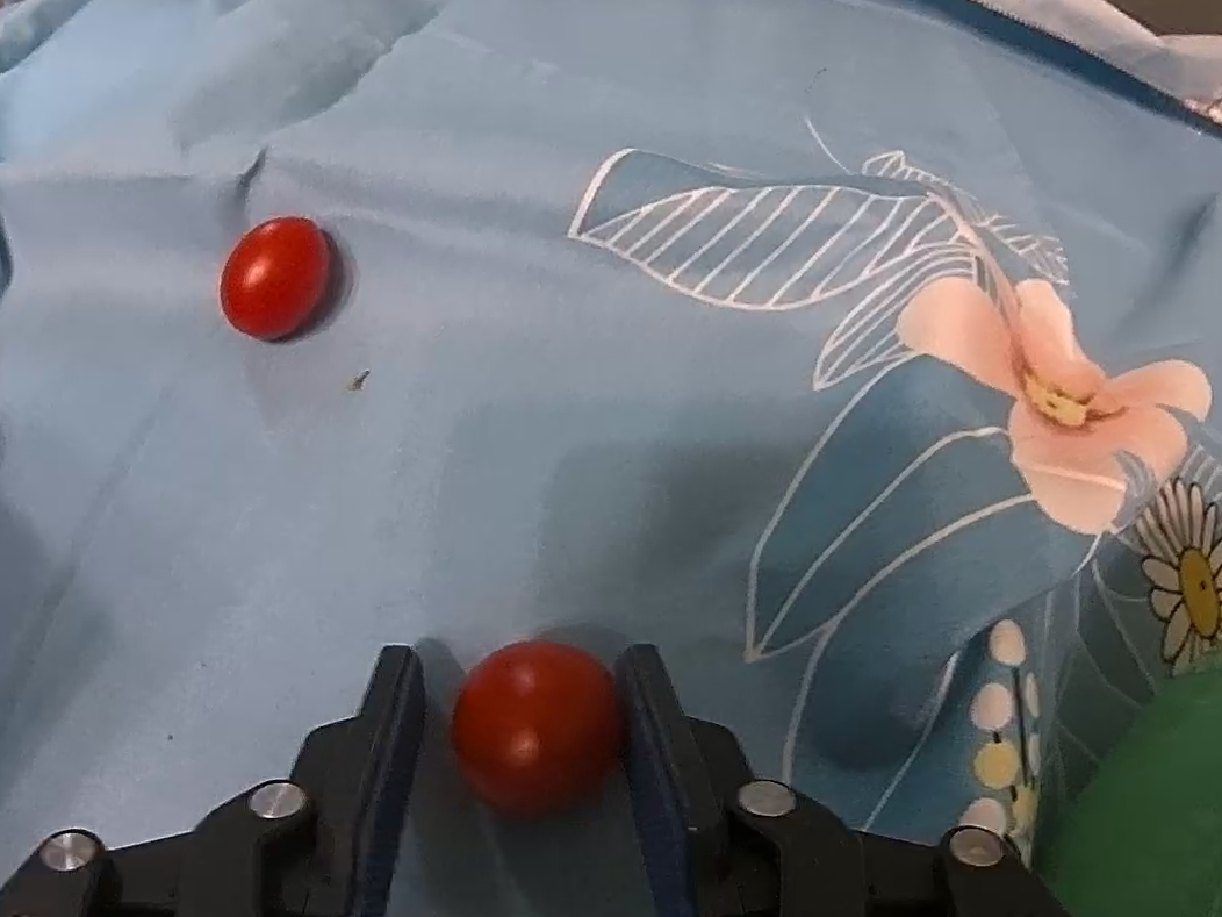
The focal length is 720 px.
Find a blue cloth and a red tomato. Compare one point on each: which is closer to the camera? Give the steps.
Blue cloth: pixel (790, 321), depth ≈ 15.3 cm
Red tomato: pixel (538, 730), depth ≈ 10.2 cm
Depths: 10.2 < 15.3
Closer: red tomato
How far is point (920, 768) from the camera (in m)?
0.096
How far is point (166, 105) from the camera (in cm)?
16.9
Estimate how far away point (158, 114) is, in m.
0.167
